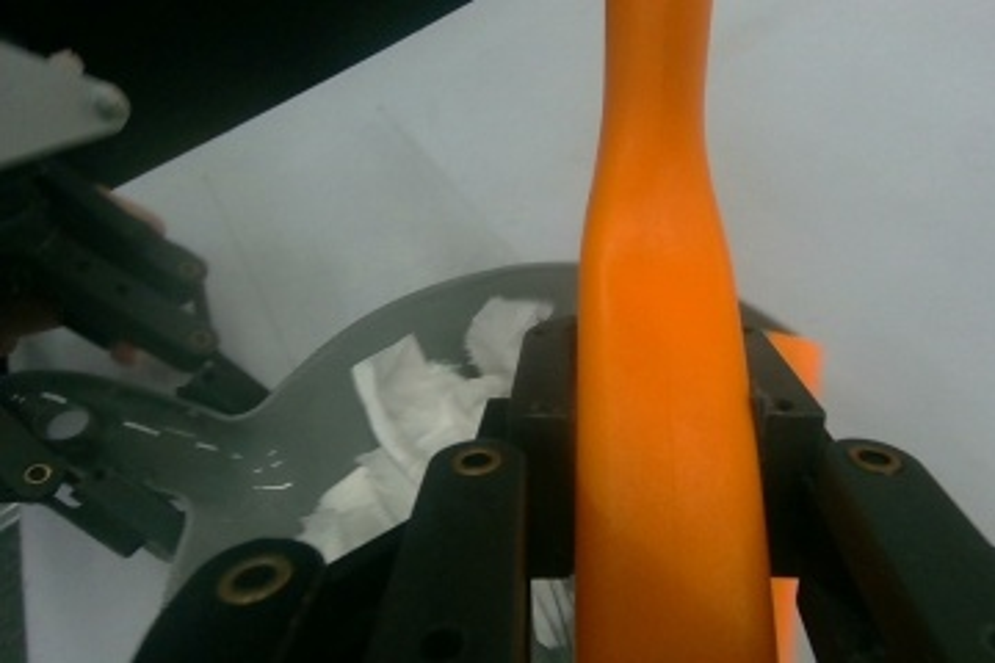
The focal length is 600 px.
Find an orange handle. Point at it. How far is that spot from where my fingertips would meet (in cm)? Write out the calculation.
Where the fingertips would meet: at (632, 366), depth ≈ 11.2 cm
Orange handle: at (673, 556), depth ≈ 6.9 cm
Ahead = object depth - fingertip depth = 6.9 - 11.2 = -4.3 cm
Right of the fingertips ≈ 0.1 cm
Down from the fingertips ≈ 2.0 cm
Straight-line distance = sqrt(ahead^2 + right^2 + down^2) = sqrt((-4.3)^2 + 0.1^2 + 2.0^2) = 4.7 cm
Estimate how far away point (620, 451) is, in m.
0.075
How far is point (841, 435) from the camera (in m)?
0.174
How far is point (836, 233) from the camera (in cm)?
21.4
